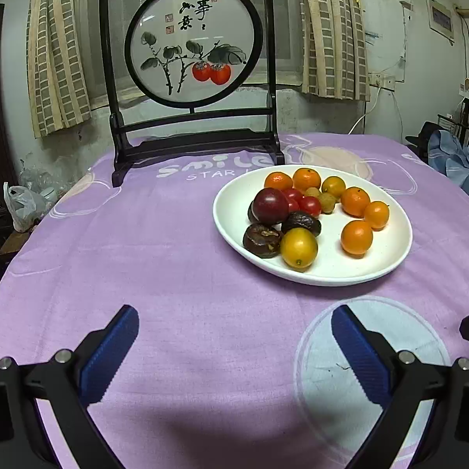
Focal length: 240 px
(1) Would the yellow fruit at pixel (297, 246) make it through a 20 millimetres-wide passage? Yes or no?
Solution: no
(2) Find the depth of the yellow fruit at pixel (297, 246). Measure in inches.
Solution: ~8.6 inches
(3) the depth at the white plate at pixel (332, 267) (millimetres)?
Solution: ~236 millimetres
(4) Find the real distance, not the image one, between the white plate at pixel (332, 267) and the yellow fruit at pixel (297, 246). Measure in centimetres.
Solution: ~5.2 centimetres
